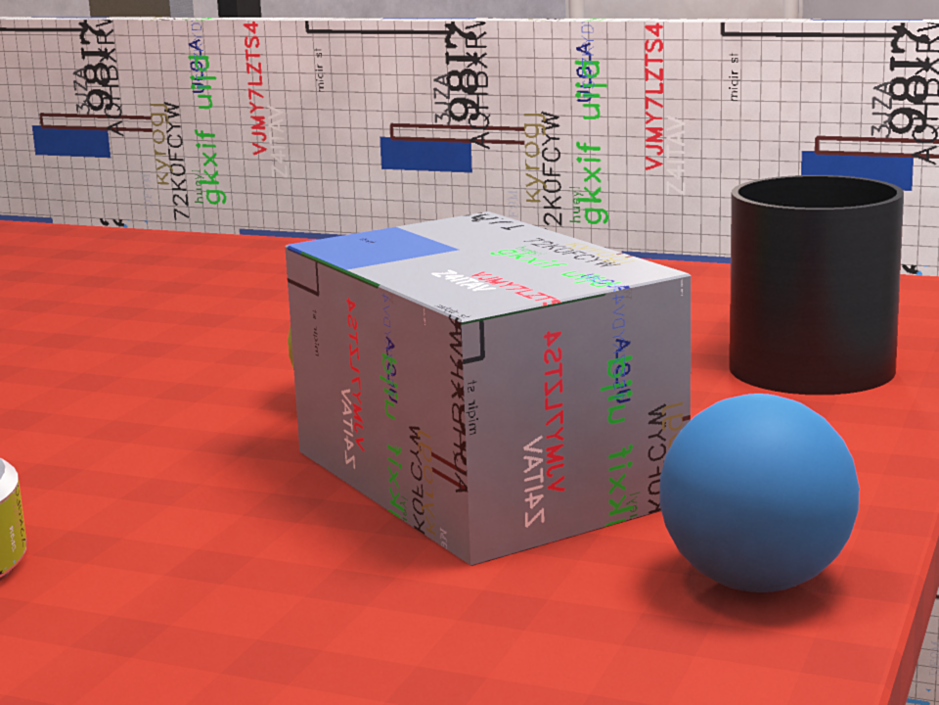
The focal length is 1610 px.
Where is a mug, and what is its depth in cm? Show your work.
Pixel: (815, 283)
Opposite edges: (730, 284), (899, 286)
Size in the image = √((899 - 730)² + (286 - 284)²) = 169 px
Real size ≈ 7.7 cm
Distance = focal length × real size / size in the image = 1610 × 7.7 / 169 = 73.4 cm
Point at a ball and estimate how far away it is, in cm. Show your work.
Pixel: (759, 493)
Opposite edges: (689, 422), (830, 563)
Size in the image = √((830 - 689)² + (563 - 422)²) = 199 px
Real size ≈ 6.5 cm
Distance = focal length × real size / size in the image = 1610 × 6.5 / 199 = 52.6 cm
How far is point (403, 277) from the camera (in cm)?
60.6
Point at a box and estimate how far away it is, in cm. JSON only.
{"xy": [489, 377], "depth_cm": 56.0}
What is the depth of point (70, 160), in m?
1.407
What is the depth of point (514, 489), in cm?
57.7
